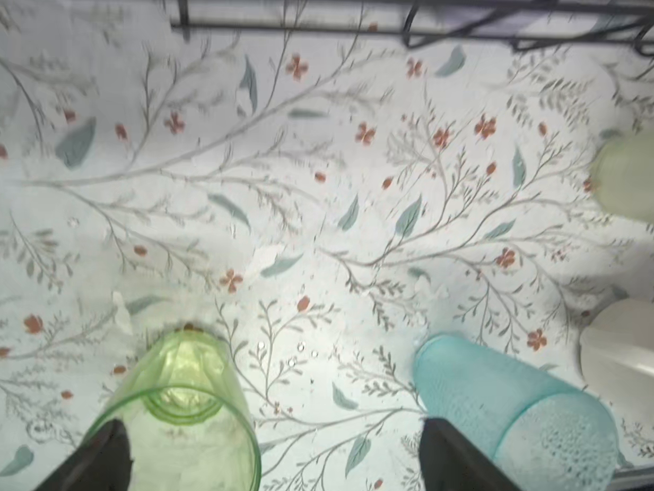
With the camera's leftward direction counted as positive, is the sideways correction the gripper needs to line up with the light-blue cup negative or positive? Negative.
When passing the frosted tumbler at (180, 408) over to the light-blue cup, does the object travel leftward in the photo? No.
